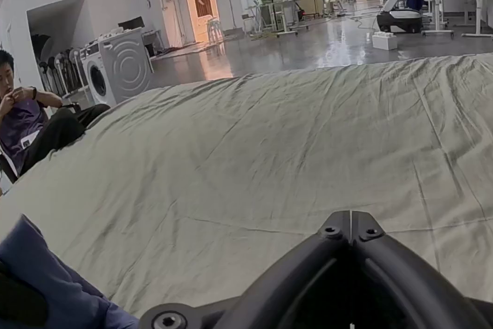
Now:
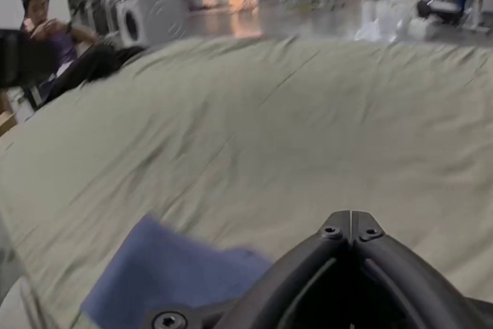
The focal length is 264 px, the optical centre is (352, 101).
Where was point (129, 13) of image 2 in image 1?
[94, 67]
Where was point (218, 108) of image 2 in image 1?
[166, 168]
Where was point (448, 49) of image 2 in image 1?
[400, 65]
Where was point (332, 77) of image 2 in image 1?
[275, 119]
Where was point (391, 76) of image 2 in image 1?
[335, 109]
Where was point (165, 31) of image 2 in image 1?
[131, 81]
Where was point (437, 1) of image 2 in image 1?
[398, 10]
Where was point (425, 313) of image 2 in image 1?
on the gripper
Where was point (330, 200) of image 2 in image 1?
[259, 262]
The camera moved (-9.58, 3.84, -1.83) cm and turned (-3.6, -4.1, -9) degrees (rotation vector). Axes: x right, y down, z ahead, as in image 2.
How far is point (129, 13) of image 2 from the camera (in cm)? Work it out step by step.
Match in image 1: (94, 67)
Lens distortion: too large to triangulate
Estimated depth ≈ 194.7 cm
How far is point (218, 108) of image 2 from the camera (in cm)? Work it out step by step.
Match in image 1: (166, 168)
Lens distortion: too large to triangulate
Estimated depth ≈ 52.4 cm
